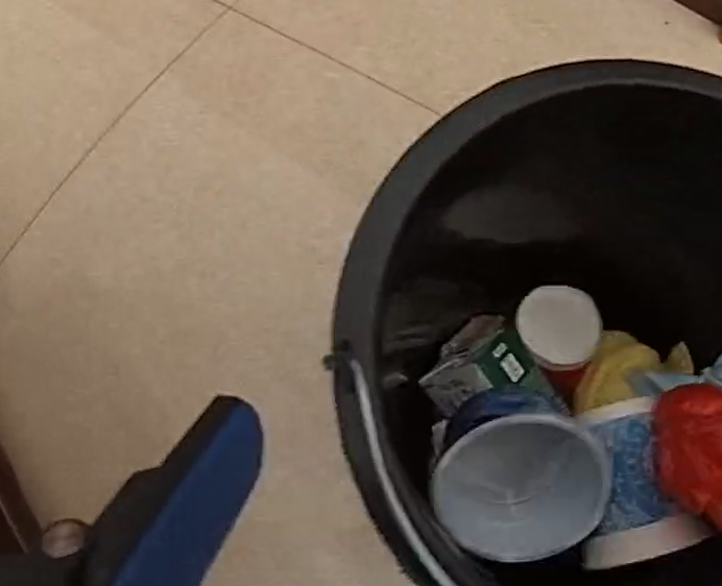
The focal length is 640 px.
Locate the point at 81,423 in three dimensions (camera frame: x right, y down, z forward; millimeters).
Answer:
(-209, 98, 433)

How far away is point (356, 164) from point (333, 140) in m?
0.030

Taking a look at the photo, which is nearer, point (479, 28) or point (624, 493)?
point (624, 493)

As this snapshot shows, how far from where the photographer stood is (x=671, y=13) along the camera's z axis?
55.1 centimetres

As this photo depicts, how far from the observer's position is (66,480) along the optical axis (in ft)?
1.373

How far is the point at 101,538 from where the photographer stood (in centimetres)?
7.9

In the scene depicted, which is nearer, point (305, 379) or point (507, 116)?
point (507, 116)

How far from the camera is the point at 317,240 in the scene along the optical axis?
475 mm

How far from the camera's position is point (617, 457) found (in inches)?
11.33

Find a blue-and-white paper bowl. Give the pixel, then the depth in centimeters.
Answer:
[634, 488], 28.0 centimeters

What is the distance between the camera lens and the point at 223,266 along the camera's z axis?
47.0cm

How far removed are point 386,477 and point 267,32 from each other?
1.568 feet

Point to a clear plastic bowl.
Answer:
(520, 483)

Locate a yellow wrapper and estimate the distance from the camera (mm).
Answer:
(614, 363), 360 mm

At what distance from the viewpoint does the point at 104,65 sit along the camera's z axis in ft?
1.788

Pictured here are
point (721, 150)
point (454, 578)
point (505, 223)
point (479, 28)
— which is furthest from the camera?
point (479, 28)

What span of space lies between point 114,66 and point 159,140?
107mm

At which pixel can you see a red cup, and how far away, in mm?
(558, 332), 356 mm

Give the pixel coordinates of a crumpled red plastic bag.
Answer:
(718, 467)

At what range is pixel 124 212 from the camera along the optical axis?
0.490 m

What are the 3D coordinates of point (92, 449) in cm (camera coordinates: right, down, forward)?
(-19.9, 11.4, 42.6)

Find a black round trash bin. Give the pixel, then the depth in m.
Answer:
(368,306), 0.200 m

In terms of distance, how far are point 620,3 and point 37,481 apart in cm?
67.4
